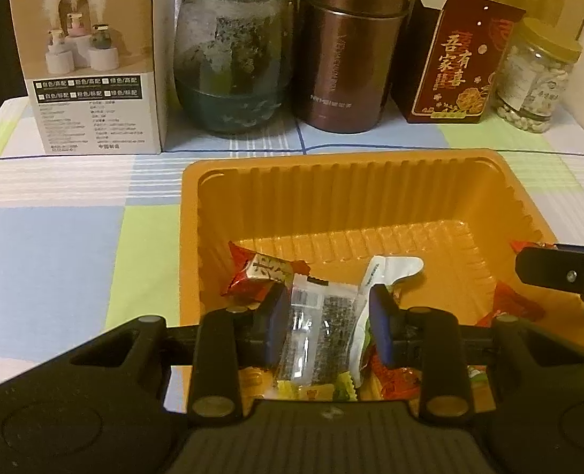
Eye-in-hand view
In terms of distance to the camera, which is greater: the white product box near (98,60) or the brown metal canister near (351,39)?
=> the brown metal canister
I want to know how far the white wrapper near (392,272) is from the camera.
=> 28.1 cm
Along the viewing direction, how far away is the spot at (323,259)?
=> 31.9 cm
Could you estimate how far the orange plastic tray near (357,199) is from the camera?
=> 32.0 cm
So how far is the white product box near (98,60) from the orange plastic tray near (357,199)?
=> 25.0 cm
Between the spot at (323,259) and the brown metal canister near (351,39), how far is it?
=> 20.9 cm
